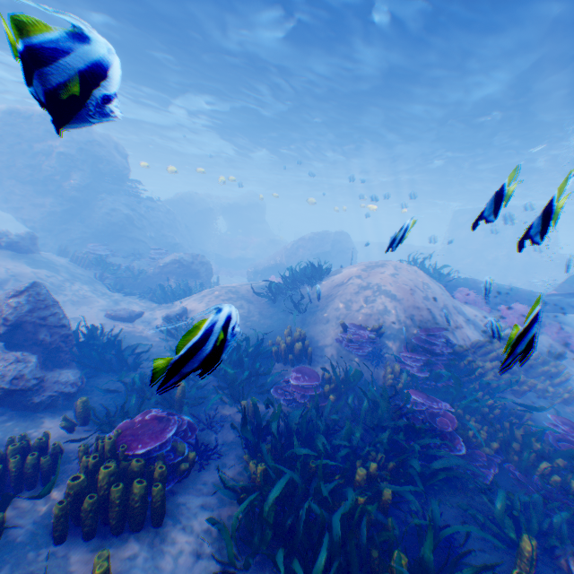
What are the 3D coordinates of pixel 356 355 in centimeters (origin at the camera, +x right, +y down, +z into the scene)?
(202, 199, 833)

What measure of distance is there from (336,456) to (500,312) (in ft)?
37.0

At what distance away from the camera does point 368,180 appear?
33.9 meters

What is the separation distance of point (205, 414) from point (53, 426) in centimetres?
273

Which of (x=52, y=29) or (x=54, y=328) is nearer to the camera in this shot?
(x=52, y=29)

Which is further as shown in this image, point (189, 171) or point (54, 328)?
point (189, 171)

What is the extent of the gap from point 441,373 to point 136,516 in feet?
23.9

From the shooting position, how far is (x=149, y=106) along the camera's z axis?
21.3m

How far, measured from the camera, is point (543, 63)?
1193cm

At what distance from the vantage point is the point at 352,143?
2317cm

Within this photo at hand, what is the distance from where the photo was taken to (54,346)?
6820 millimetres

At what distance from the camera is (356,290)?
32.3 feet

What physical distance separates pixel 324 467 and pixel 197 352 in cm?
427

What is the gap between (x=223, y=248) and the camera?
106 ft

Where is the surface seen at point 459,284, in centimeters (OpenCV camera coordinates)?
(819, -11, 1361)

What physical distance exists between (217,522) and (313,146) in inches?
1046

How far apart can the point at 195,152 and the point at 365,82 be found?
22.6m

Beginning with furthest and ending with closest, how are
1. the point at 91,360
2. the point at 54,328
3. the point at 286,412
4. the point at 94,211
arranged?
1. the point at 94,211
2. the point at 91,360
3. the point at 54,328
4. the point at 286,412

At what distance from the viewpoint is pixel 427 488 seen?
5031mm

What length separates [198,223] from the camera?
30.7m

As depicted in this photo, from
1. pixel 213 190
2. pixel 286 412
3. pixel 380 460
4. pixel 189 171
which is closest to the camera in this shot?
pixel 380 460

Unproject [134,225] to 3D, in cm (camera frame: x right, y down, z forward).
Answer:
(-1033, -417, 1950)

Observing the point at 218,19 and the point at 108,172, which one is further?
the point at 108,172
